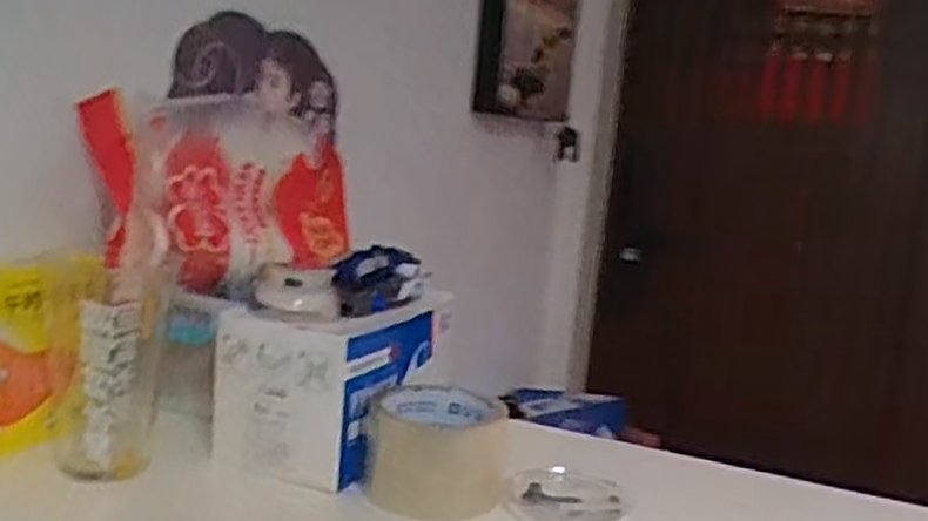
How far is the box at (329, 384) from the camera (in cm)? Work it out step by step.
Edge pixels: (218, 327), (448, 327)
Real span ≈ 16.9 cm
Apparent span = 448 − 218 = 230 px
Focal length ≈ 900 px
Distance = focal length × real span / apparent span = 900 × 16.9 / 230 = 66.1 cm
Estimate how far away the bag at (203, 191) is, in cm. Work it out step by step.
Edge pixels: (101, 196), (345, 196)
Real span ≈ 19.9 cm
Apparent span = 345 − 101 = 244 px
Distance = focal length × real span / apparent span = 900 × 19.9 / 244 = 73.4 cm
